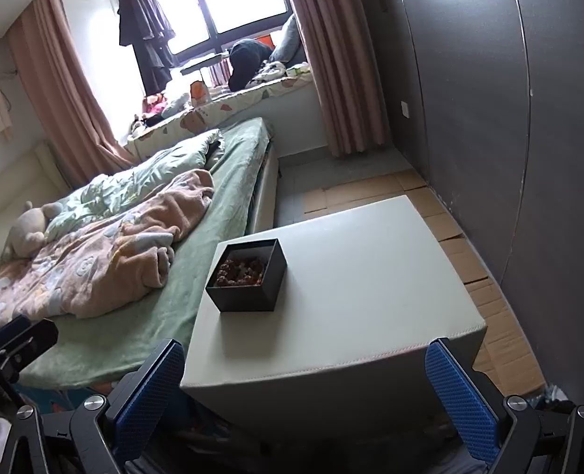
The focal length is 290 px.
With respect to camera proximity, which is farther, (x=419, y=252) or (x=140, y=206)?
(x=140, y=206)

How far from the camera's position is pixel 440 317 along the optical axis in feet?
1.100

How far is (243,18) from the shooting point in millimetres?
2202

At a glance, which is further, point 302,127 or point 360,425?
point 302,127

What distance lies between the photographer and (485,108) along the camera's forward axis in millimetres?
649

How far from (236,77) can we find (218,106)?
32.4 centimetres

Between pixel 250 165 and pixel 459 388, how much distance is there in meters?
1.194

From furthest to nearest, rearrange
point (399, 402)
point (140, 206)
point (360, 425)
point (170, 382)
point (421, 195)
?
point (421, 195) > point (140, 206) > point (360, 425) > point (399, 402) > point (170, 382)

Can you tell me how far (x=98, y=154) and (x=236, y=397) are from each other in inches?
91.17

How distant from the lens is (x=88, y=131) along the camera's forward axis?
5.675ft

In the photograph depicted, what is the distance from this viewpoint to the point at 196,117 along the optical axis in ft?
6.174

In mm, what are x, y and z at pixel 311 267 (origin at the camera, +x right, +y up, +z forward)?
(34, -53, 508)

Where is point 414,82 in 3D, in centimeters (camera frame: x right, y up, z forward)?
(57.0, 75.1, 114.8)

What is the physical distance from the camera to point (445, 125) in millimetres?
983

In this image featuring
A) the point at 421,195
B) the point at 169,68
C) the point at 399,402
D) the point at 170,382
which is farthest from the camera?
the point at 169,68

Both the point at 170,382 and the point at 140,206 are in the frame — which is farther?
the point at 140,206

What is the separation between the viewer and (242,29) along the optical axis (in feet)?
7.396

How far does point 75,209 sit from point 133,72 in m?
1.723

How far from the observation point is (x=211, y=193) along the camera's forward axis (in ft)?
3.041

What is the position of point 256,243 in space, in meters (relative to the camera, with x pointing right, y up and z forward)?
(-0.064, -0.011, 0.520)

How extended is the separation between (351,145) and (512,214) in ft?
4.458

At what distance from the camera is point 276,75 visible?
6.005 feet

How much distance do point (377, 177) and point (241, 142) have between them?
0.800 meters
